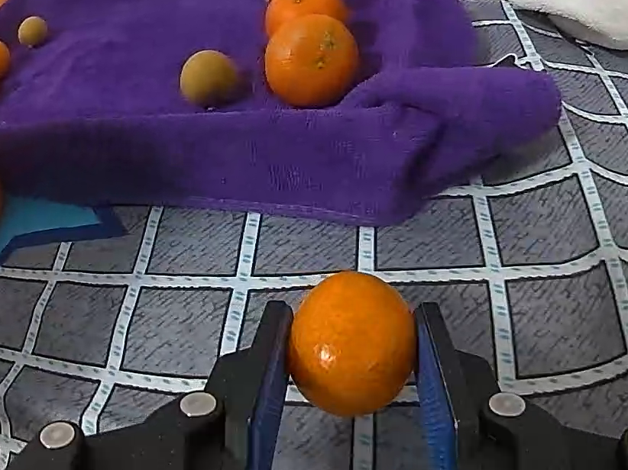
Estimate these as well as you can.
**Would the horizontal pixel coordinate of the centre be larger than that of the purple towel at (89,120)?
[A] no
[B] yes**
[B] yes

**To make the centring error on the purple towel at (89,120) worse, should the camera be rotated right or left?
[A] left
[B] right**
[B] right

